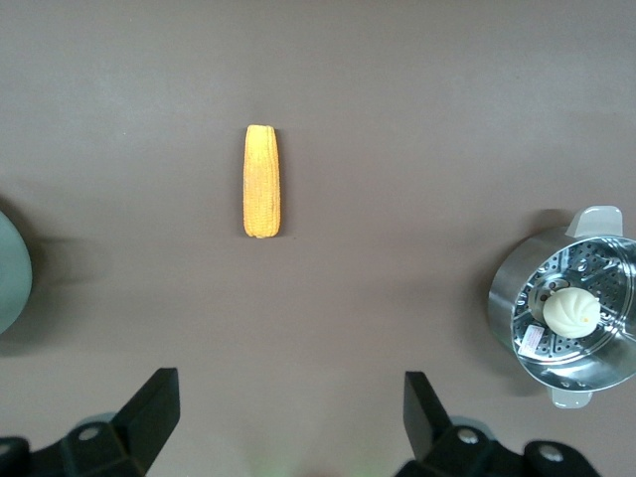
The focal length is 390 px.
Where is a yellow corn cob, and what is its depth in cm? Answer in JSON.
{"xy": [261, 176], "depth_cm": 51.7}
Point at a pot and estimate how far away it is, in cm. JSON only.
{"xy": [588, 255], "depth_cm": 56.1}
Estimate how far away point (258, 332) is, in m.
0.613
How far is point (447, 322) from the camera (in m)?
0.619
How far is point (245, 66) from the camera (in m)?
0.525
